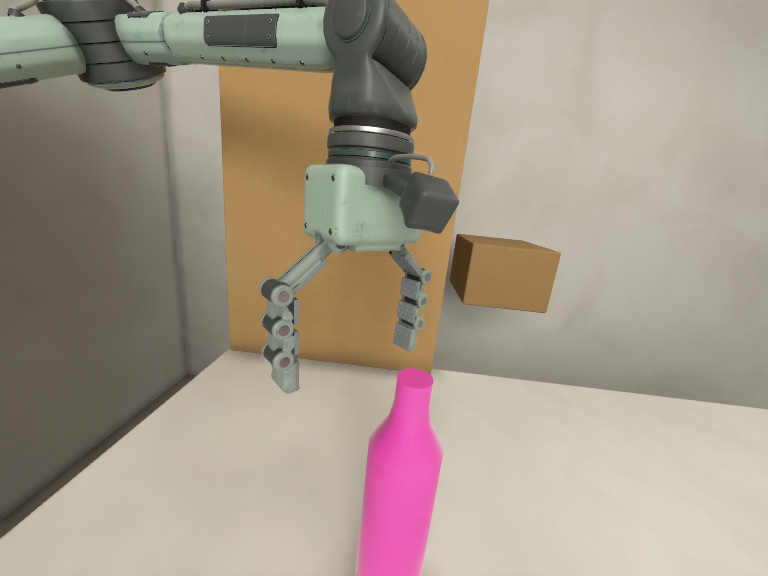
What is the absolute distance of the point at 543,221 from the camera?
139.8 cm

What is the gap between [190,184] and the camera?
1457mm

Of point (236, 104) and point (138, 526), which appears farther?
point (236, 104)

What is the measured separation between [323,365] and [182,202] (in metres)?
1.370

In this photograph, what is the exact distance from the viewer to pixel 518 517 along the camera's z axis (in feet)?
1.042

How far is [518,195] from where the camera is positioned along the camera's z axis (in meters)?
1.376

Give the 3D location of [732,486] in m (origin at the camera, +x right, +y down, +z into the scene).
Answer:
(0.433, 0.247, 0.385)

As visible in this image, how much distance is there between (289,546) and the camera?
27.1 cm

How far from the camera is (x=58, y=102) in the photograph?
96.5 centimetres

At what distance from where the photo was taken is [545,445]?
16.61 inches

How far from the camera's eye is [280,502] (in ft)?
1.012

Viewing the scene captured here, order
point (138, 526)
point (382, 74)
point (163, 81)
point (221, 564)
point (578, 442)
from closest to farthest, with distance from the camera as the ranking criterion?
point (382, 74) < point (221, 564) < point (138, 526) < point (578, 442) < point (163, 81)

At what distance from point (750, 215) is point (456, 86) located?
1726 mm

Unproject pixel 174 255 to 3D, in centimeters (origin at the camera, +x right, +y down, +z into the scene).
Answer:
(-104.0, -16.1, 153.7)

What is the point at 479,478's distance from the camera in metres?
0.359

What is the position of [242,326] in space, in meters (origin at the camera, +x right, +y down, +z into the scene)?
(-0.260, 0.071, 0.568)

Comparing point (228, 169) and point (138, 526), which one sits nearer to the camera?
point (138, 526)

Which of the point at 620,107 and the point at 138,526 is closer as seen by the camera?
the point at 138,526

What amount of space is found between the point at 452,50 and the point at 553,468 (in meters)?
0.571

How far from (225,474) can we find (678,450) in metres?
0.597

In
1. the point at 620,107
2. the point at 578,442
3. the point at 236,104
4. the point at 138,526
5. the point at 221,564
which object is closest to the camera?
the point at 221,564

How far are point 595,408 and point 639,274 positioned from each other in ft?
4.141

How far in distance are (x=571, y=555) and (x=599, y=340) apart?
1.528m
